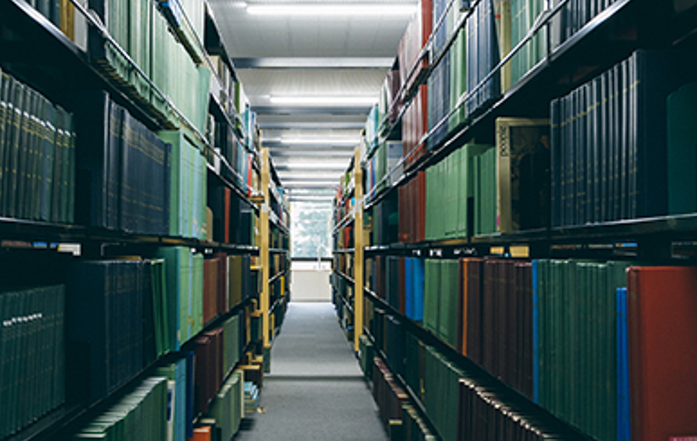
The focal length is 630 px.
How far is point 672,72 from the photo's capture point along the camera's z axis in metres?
1.13

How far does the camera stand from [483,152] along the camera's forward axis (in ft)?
7.13

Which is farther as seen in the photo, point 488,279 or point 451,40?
point 451,40

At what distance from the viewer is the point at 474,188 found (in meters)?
2.18

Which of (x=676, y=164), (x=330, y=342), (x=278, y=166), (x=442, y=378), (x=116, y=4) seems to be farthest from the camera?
(x=278, y=166)

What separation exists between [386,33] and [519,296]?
186 inches

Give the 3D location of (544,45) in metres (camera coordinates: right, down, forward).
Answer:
(0.48, -0.43, 1.59)

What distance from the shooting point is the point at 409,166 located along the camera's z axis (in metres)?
3.62

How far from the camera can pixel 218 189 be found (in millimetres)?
3788

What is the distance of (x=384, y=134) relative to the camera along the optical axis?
193 inches

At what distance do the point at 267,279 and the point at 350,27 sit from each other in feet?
8.63

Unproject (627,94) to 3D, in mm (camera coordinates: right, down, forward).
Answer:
(501, -227, 1171)

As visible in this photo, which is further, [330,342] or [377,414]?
[330,342]

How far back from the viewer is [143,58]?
2.01m

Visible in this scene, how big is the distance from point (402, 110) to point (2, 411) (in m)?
3.28

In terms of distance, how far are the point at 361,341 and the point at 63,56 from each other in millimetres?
5094

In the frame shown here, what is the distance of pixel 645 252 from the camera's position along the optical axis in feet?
4.16

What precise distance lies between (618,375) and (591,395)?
14cm

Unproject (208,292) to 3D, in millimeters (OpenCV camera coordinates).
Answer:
(-696, 355, 3068)

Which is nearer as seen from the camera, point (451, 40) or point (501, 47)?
point (501, 47)

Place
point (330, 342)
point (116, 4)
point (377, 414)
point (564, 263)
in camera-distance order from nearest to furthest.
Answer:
point (564, 263)
point (116, 4)
point (377, 414)
point (330, 342)

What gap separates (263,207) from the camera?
6.42 metres

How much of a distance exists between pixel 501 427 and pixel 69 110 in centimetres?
143
